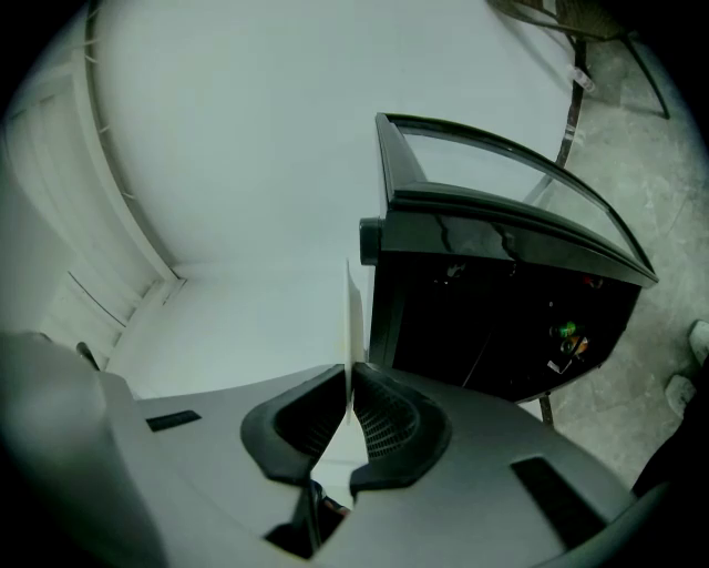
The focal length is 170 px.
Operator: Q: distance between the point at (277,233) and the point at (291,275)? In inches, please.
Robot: 11.4 inches
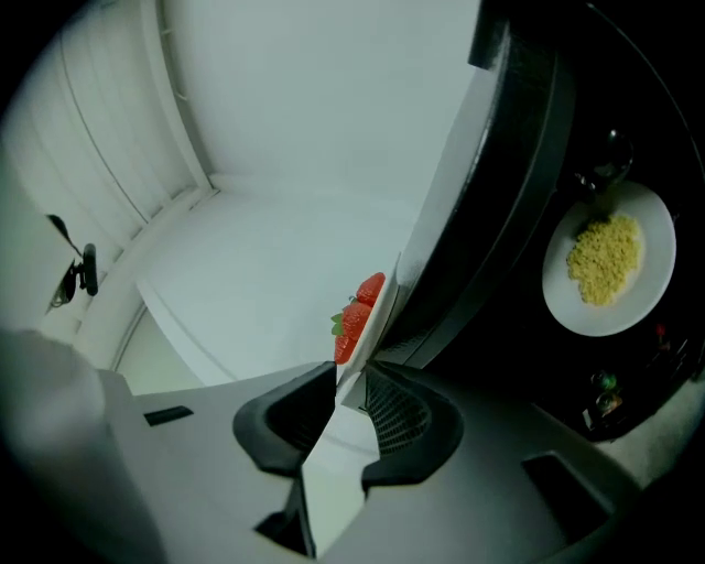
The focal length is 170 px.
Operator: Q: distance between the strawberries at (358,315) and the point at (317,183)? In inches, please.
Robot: 35.1 inches
